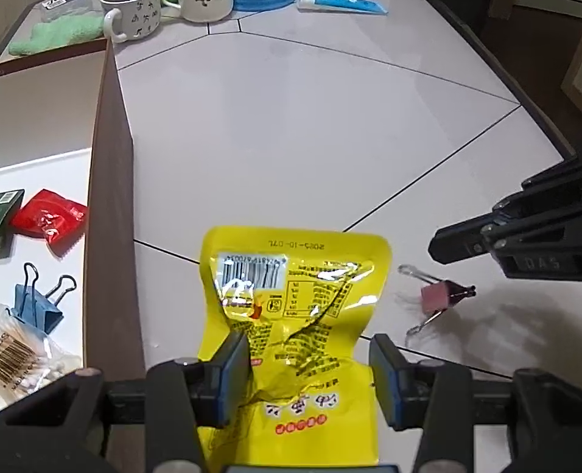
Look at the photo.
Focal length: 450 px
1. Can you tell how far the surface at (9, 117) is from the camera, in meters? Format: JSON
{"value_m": 0.355}
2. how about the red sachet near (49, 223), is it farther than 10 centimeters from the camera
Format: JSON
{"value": true}
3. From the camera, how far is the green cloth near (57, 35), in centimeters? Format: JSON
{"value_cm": 52.6}
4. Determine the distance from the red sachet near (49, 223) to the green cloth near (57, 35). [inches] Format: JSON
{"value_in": 13.8}
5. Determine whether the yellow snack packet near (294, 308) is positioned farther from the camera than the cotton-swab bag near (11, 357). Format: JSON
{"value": false}
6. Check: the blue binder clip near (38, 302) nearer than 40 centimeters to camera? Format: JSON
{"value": true}
